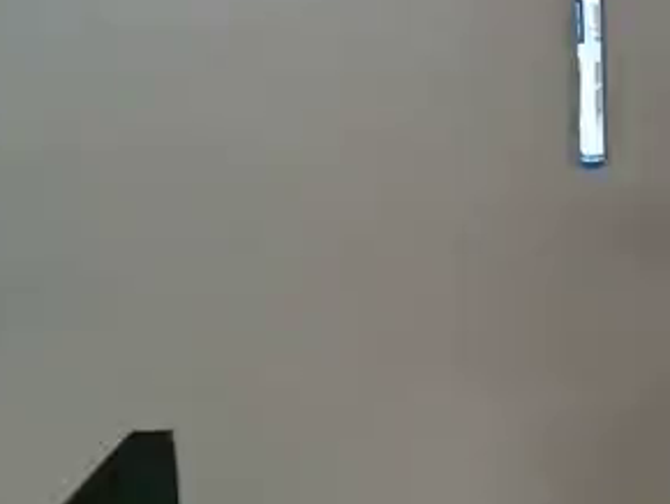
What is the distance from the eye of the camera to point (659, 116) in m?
0.54

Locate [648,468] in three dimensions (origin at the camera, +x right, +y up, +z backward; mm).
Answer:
(215, -149, -606)

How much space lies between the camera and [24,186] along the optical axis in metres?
0.65

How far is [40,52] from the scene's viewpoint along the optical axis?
2.041ft

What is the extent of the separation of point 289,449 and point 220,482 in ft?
0.19

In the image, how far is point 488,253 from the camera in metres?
0.59

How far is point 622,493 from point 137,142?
1.338ft

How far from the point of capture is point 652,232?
56.3cm

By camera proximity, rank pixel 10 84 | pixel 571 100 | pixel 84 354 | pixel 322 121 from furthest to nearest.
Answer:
pixel 84 354, pixel 10 84, pixel 322 121, pixel 571 100

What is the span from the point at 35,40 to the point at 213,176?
0.15m

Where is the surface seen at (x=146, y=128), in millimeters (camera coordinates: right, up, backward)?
(-123, 84, -620)

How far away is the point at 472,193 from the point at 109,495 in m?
0.47

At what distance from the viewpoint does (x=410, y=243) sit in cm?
60.1

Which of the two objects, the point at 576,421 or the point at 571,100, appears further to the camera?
the point at 576,421

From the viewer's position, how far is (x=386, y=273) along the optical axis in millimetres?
610

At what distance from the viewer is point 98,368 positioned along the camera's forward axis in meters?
0.68

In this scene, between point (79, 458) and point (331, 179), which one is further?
point (79, 458)

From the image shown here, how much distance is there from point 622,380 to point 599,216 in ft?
0.38

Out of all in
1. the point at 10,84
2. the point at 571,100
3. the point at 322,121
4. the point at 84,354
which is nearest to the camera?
the point at 571,100

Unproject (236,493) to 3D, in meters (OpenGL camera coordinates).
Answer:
(-0.066, -0.170, -0.678)

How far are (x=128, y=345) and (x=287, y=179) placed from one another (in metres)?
0.17

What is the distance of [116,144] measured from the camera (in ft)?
2.06
